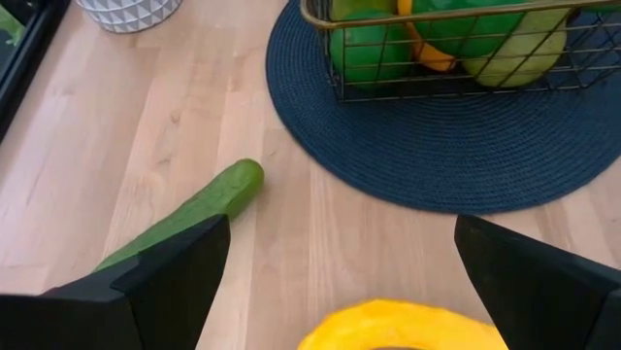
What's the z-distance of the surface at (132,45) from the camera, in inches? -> 15.3 in.
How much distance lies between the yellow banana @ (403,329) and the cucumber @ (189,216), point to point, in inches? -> 7.0 in.
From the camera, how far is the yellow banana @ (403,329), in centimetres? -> 20.6 cm.
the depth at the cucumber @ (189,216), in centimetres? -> 25.0 cm.
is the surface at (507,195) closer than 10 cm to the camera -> No.
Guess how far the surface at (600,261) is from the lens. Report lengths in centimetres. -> 23.7 cm.
